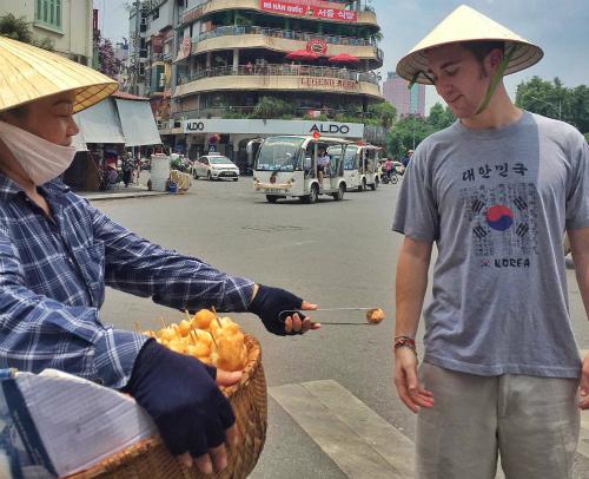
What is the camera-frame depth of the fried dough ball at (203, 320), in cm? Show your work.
Edge pixels: (192, 318), (214, 318)
Actual span across the view ≈ 5.5 cm
Span in the image = 214 - 192 = 22 px
Focal length ≈ 630 px
Depth = focal length × actual span / span in the image = 630 × 5.5 / 22 = 157.5 cm
